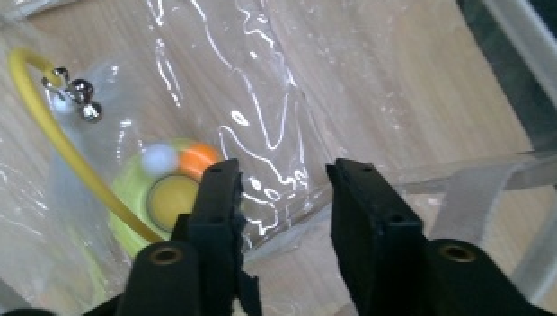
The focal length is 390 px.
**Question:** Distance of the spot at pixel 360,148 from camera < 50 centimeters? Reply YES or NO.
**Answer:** YES.

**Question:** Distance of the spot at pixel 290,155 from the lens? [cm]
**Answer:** 32.5 centimeters.

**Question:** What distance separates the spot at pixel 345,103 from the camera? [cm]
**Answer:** 34.7 centimeters.

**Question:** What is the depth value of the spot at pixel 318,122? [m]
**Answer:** 0.338 meters.

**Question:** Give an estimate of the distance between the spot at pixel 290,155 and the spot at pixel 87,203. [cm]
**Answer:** 16.1 centimeters.

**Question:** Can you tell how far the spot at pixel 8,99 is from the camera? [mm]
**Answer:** 271 millimeters.

